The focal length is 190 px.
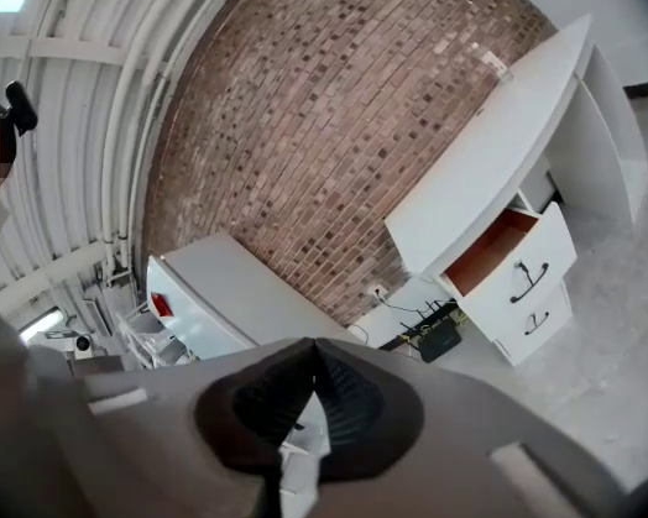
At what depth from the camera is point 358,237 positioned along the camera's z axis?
1072 millimetres

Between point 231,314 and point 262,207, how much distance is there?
0.675 m

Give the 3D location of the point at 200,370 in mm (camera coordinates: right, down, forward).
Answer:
(-48, 45, 61)

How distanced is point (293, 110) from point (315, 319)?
125.3cm

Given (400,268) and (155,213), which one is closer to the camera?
(400,268)

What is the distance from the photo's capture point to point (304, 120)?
0.855 meters

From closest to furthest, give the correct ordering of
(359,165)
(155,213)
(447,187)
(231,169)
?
(447,187), (359,165), (231,169), (155,213)

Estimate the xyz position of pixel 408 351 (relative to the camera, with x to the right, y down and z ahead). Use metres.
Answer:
(0.575, 0.632, 1.158)

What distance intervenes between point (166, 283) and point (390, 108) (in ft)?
4.595

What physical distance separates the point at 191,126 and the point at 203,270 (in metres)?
1.071

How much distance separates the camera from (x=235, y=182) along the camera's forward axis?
3.589 feet

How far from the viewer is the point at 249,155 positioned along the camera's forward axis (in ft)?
3.274

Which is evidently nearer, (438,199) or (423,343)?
(438,199)

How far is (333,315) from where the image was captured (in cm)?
135.7

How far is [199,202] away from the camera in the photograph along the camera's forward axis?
1.228 meters

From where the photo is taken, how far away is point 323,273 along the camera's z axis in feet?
4.022

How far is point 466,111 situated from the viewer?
659 mm

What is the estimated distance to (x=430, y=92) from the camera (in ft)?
2.176

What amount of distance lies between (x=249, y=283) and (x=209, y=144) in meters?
0.990

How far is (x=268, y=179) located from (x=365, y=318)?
112.0 centimetres

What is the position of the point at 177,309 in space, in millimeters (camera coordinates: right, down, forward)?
(-747, 272, 796)

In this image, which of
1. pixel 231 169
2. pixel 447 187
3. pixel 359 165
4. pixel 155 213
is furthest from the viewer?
pixel 155 213

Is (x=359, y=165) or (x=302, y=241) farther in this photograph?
(x=302, y=241)
